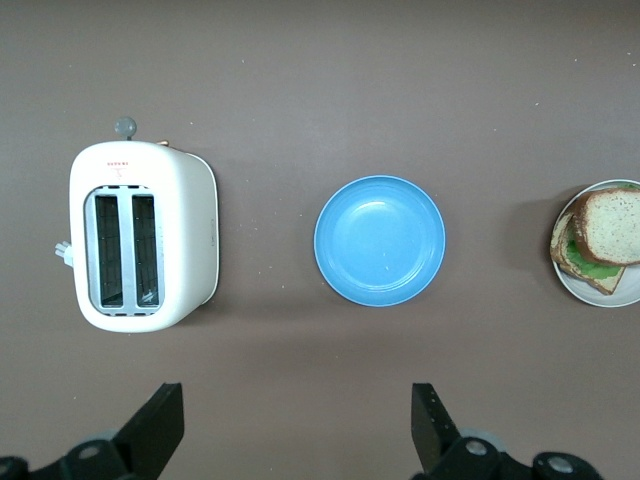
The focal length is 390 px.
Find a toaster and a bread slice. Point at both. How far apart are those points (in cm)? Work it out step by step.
Toaster: at (143, 252), depth ≈ 46.9 cm
Bread slice: at (605, 214), depth ≈ 53.2 cm
Gap in the image plane ≈ 61.1 cm
Depth gap = 53.2 − 46.9 = 6.3 cm
Distance = √(gap in the image plane² + depth gap²) = √(61.1² + 6.3²) = 61.4 cm
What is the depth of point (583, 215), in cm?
53.7
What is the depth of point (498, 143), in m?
0.597
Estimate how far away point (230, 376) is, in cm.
62.7
